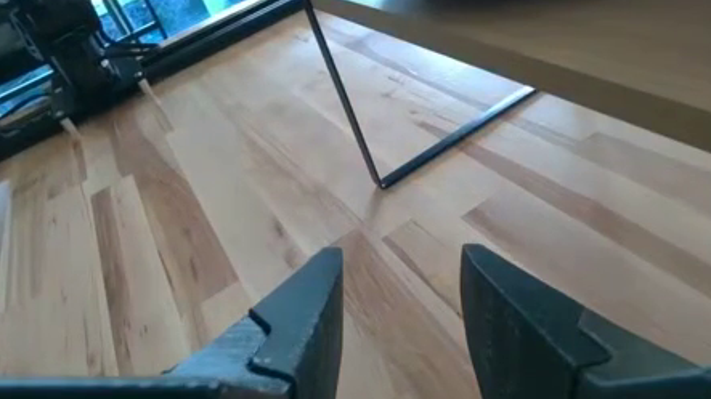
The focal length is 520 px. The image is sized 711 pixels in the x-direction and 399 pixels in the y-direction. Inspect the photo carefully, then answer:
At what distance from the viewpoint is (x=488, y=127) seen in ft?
1.30

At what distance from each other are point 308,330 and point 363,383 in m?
0.21

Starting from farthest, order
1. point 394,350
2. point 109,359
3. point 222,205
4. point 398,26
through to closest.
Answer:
point 222,205 > point 109,359 > point 394,350 > point 398,26

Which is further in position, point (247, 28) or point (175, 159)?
point (247, 28)

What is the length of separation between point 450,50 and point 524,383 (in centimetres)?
14.7

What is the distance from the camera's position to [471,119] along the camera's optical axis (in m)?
0.41

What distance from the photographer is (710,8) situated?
14.7 centimetres

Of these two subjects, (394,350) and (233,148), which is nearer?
(394,350)

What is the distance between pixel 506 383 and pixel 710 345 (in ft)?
0.65

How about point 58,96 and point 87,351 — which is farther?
point 58,96

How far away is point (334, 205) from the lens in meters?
0.38

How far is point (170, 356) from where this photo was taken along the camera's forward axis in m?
0.32

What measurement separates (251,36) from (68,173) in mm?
315

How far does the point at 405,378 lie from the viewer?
0.847 ft

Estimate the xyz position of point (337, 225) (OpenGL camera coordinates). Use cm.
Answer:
(-1.2, -1.7, -36.2)

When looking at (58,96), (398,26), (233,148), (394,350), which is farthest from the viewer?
(58,96)

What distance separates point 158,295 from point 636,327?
291 mm

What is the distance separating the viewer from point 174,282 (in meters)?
0.37

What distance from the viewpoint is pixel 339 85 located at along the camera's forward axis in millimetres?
335

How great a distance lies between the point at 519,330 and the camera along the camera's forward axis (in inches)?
2.95

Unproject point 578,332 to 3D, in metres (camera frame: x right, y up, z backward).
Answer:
(0.029, -0.017, -0.068)

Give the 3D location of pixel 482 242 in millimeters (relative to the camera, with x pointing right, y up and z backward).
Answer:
(75, -25, -309)

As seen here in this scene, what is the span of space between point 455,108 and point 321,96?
0.15m
